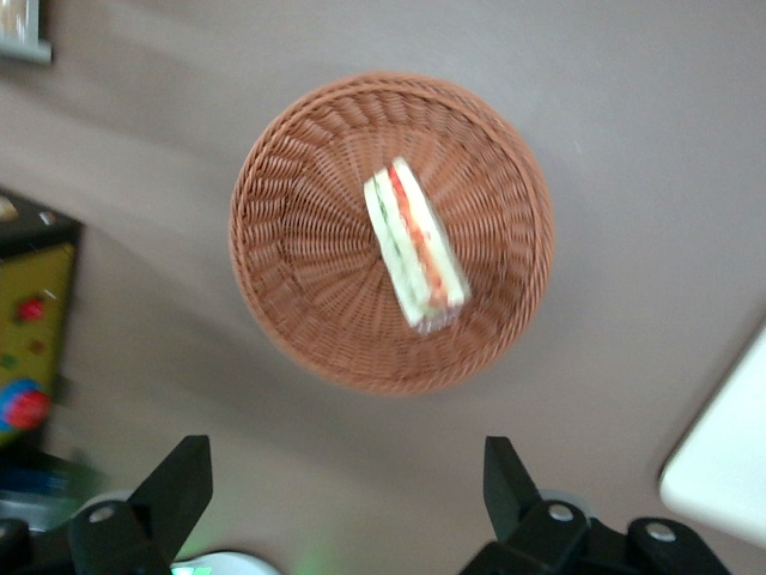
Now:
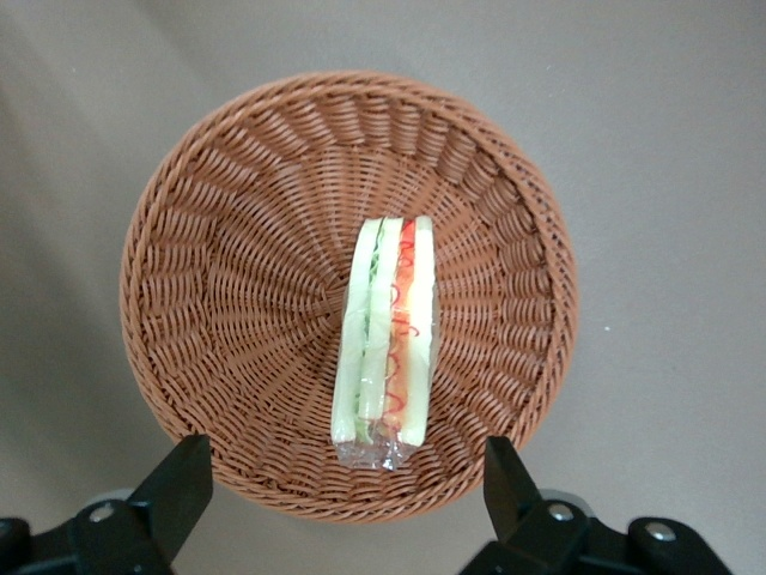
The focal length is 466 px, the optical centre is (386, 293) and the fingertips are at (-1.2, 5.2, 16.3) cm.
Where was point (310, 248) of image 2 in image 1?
[348, 207]
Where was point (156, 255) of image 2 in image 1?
[250, 235]
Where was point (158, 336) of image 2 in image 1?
[265, 291]
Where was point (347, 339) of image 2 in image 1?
[389, 262]
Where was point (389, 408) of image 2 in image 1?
[433, 289]
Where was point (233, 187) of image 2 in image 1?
[289, 176]
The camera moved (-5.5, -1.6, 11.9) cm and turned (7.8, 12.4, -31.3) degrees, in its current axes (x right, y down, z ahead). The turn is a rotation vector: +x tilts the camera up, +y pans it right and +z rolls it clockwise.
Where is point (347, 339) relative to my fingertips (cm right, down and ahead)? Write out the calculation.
In image 1: (389, 262)
Lens distortion: small
Without the rotation = (389, 262) rotated by (-7.8, -12.4, 31.3) degrees = (291, 301)
Shift in x = 291 − 347 = -56 px
Pixels from centre = 291 − 386 = -95 px
Depth = (focal length × move right − pixels from centre × move ahead) / shift = (466 × (-5.5) − (-95) × 11.9) / (-56) = (-2563 − (-1130.5)) / (-56) = -1432.5 / (-56) = 25.6 cm
Right of the camera = (x − centre x) × depth / focal length = (347 − 386) × 25.6 / 466 = -2.1 cm
Down from the camera = (y − centre y) × depth / focal length = (339 − 293) × 25.6 / 466 = 2.5 cm
From the fingertips = (right, down, depth) − fingertips = (-2.1, 2.5, 25.6) − (-1.2, 5.2, 16.3) = (-0.9, -2.7, 9.3) cm
Between the fingers? no
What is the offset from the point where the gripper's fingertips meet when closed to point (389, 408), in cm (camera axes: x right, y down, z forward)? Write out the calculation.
In image 1: (433, 289)
Lens distortion: small
Without the rotation = (433, 289) rotated by (-7.8, -12.4, 31.3) degrees = (315, 348)
Shift in x = 315 − 389 = -74 px
Pixels from centre = 315 − 386 = -71 px
Depth = (focal length × move right − pixels from centre × move ahead) / shift = (466 × (-5.5) − (-71) × 11.9) / (-74) = (-2563 − (-844.9)) / (-74) = -1718.1 / (-74) = 23.2 cm
Right of the camera = (x − centre x) × depth / focal length = (389 − 386) × 23.2 / 466 = 0.1 cm
Down from the camera = (y − centre y) × depth / focal length = (408 − 293) × 23.2 / 466 = 5.7 cm
From the fingertips = (right, down, depth) − fingertips = (0.1, 5.7, 23.2) − (-1.2, 5.2, 16.3) = (1.3, 0.5, 6.9) cm
Between the fingers? no
